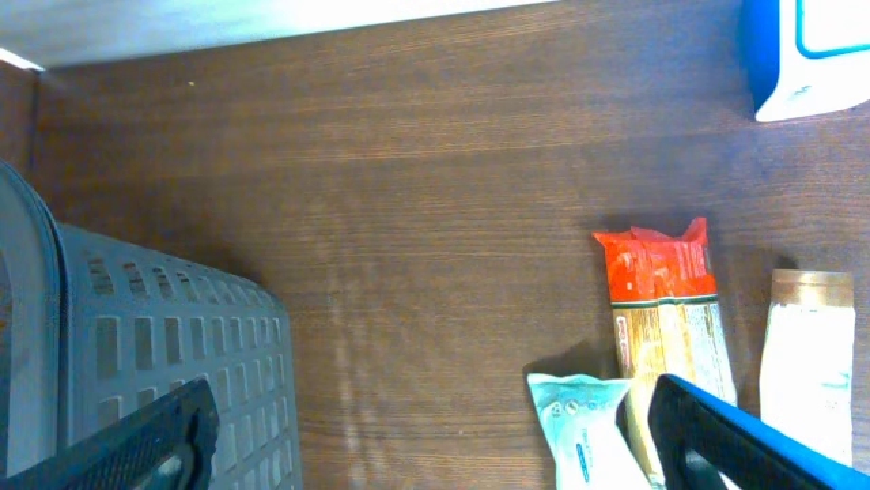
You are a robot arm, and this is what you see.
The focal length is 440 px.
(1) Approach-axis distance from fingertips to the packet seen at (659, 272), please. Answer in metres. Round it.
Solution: Roughly 0.24m.
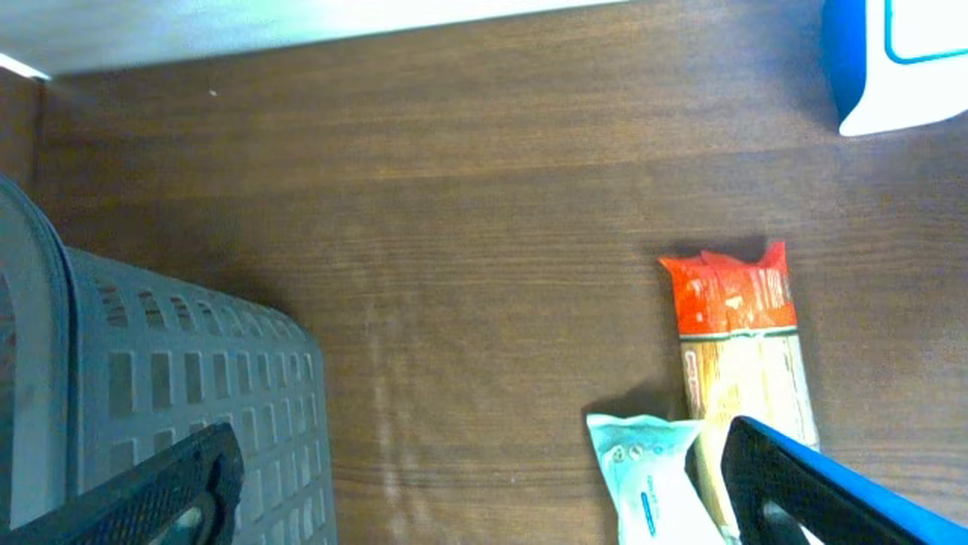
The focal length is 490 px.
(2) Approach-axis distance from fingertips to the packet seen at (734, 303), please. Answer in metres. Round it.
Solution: Roughly 0.24m.
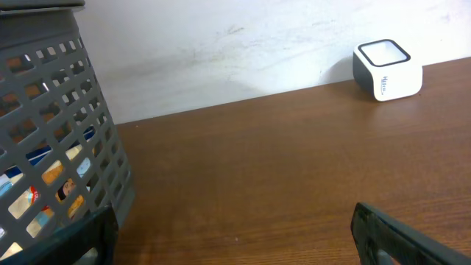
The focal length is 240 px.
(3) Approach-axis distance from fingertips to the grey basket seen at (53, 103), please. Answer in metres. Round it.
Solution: Roughly 0.15m.
